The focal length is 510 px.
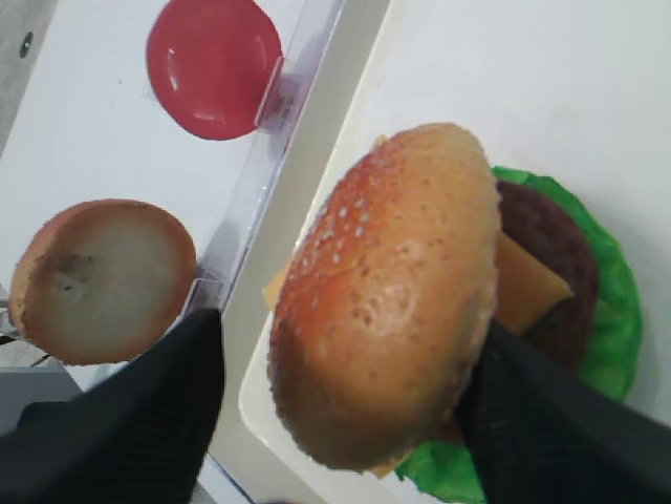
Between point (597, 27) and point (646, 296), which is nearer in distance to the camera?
point (646, 296)

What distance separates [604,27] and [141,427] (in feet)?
0.71

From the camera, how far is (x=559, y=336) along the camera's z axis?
0.490 feet

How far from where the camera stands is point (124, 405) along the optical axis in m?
0.08

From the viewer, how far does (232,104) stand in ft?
0.93

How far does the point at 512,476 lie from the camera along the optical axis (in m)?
0.09

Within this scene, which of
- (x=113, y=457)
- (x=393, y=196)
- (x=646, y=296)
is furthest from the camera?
(x=646, y=296)

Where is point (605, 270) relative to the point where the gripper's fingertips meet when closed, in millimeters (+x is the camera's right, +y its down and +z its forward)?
(84, -14, 39)

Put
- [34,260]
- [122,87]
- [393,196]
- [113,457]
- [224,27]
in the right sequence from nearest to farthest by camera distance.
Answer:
[113,457], [393,196], [34,260], [224,27], [122,87]

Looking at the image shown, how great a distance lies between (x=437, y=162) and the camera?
10.5cm

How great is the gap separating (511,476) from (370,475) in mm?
152

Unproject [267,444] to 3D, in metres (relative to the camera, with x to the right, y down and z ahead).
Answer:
(-0.036, 0.107, 0.264)

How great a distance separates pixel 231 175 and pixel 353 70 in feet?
0.36

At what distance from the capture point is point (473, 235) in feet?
0.31

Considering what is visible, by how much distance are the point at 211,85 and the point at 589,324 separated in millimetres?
214

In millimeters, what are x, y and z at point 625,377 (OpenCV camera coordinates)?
(86, 43, 155)

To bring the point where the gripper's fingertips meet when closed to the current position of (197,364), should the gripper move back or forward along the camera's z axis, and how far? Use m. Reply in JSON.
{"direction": "back", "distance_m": 0.021}

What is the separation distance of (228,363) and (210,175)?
133 mm

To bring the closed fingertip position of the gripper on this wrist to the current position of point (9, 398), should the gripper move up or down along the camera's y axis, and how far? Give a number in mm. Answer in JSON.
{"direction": "down", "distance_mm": 227}

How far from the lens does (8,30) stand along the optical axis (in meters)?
3.36

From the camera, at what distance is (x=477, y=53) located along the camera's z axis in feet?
0.78

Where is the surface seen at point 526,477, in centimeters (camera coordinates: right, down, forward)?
(3.0, 3.8, 8.1)

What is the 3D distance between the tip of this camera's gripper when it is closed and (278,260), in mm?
158

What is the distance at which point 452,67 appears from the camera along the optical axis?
0.24 meters

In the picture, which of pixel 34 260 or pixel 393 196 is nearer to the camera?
pixel 393 196
